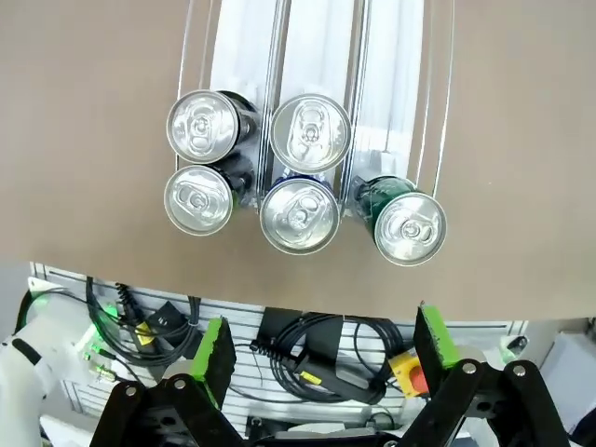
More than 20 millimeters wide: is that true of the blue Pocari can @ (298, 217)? Yes
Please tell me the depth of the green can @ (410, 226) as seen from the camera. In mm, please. Around 217 millimeters
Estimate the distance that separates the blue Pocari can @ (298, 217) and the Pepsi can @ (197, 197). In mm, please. Around 75 millimeters
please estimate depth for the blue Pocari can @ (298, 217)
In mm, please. Around 217 millimeters
